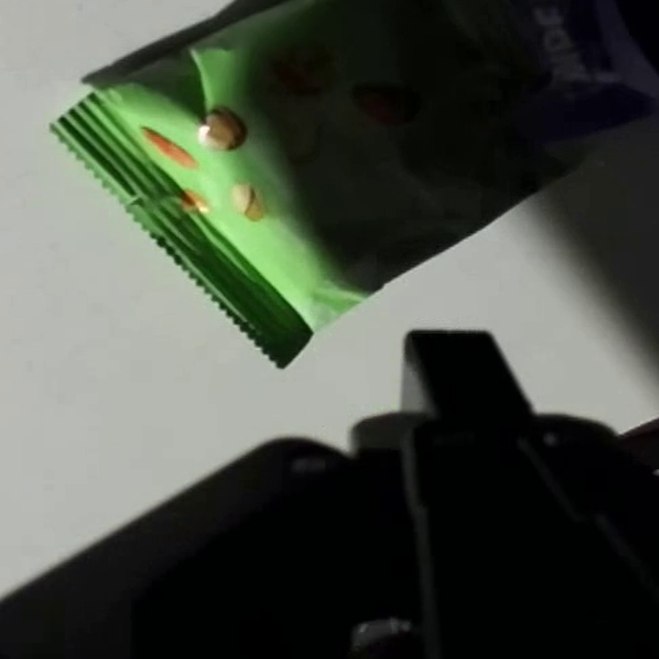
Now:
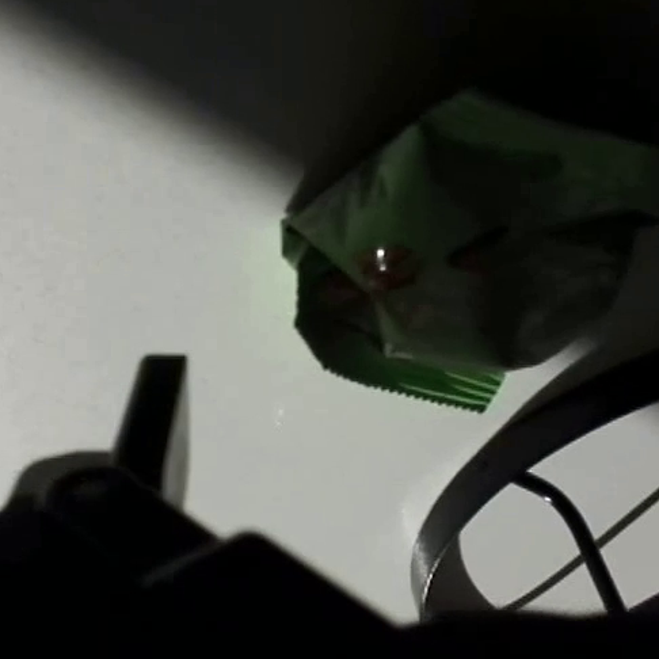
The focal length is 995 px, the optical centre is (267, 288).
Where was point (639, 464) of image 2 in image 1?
out of view
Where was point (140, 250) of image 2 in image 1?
[438, 279]
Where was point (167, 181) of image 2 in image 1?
[490, 238]
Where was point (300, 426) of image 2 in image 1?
hidden
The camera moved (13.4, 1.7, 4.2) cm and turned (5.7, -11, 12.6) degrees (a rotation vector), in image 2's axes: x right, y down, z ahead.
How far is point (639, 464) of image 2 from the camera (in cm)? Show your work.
In image 1: out of view, so can't triangulate
Estimated depth ≈ 30.7 cm
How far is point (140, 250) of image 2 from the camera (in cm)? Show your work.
In image 1: (438, 279)
Lens distortion: small
Corrected for the turn = (438, 279) rotated by (-5.7, 11, -12.6) degrees = (648, 319)
Disparity in x = 648 − 140 = 508 px
Pixels from centre = 648 − 267 = 381 px
Depth = (focal length × move right − pixels from centre × move ahead) / disparity = (995 × 13.4 − 381 × 4.2) / 508 = (13333 − 1600.2) / 508 = 11732.8 / 508 = 23.1 cm
